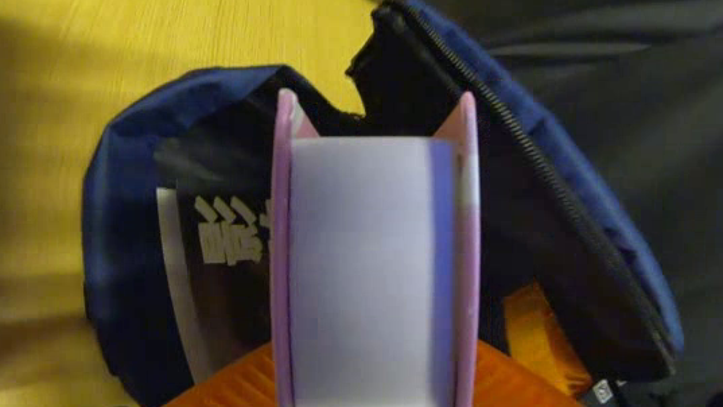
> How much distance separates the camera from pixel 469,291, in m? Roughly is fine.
0.08
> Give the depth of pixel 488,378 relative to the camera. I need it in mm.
102
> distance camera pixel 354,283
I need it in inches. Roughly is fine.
3
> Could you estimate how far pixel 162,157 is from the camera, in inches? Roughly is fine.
11
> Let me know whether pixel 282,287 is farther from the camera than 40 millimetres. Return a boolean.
True
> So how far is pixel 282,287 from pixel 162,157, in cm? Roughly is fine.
23
